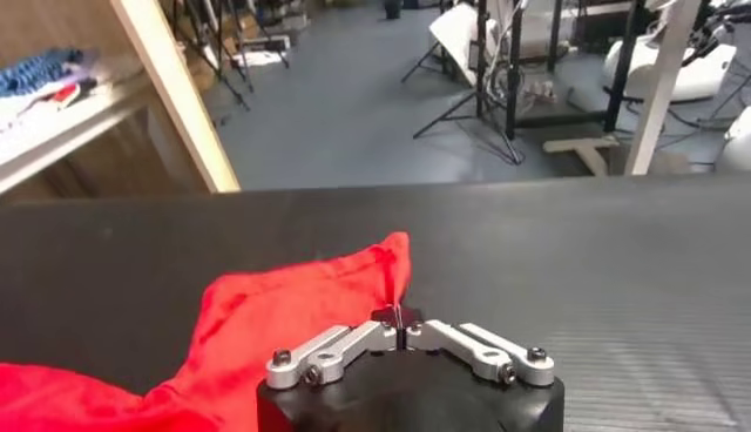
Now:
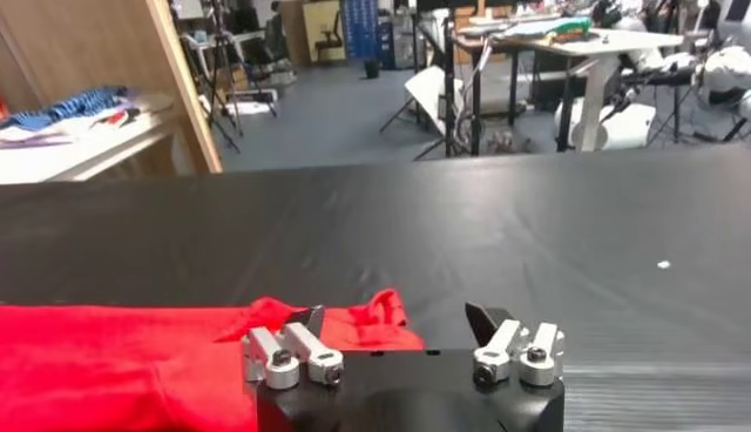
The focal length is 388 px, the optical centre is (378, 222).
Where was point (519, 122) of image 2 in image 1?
[560, 68]
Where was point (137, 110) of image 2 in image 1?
[94, 82]
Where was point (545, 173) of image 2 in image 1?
[702, 227]
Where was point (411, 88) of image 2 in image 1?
[436, 31]
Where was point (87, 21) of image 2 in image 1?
out of view
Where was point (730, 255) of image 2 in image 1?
out of view
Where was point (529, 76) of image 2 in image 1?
[574, 11]
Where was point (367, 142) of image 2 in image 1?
[387, 96]
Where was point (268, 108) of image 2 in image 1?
[279, 58]
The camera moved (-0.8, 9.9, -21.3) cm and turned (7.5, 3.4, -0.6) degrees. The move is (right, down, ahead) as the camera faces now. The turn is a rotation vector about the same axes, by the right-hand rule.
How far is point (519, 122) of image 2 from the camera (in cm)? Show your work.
In image 1: (560, 68)
Lens distortion: small
Without the rotation = (560, 68) rotated by (-7.5, -3.4, 0.6) degrees = (527, 129)
Shift in x = 527 − 519 = 8 px, too small to triangulate
Depth by eye ≈ 313.8 cm
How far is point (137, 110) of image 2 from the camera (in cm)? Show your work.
In image 1: (94, 82)
Lens distortion: small
Without the rotation = (94, 82) rotated by (-7.5, -3.4, 0.6) degrees = (70, 129)
Shift in x = 70 − 137 = -67 px
Pixels from centre = 70 − 378 = -308 px
Depth = (focal length × move right − pixels from centre × move ahead) / shift = (388 × (-0.8) − (-308) × (-21.3)) / (-67) = (-310.4 − 6560.4) / (-67) = -6870.8 / (-67) = 102.5 cm
